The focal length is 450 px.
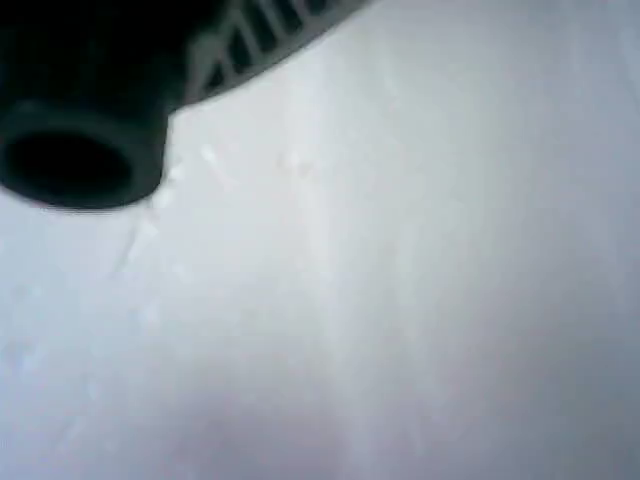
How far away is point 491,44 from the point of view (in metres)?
0.188

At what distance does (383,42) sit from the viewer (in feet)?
0.621

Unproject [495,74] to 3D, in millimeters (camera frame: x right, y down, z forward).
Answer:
(76, -66, 191)

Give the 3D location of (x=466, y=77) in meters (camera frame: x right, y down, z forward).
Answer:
(0.064, -0.065, 0.192)

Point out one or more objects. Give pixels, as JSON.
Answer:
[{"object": "black hollow sleeve", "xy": [75, 161]}]

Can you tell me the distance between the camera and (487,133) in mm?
197

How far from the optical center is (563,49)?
0.188 metres

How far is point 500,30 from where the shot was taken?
187mm

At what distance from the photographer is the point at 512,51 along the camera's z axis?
18.9cm

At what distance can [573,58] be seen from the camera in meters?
0.189

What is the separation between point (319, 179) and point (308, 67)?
0.048 meters

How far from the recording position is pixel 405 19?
0.613ft
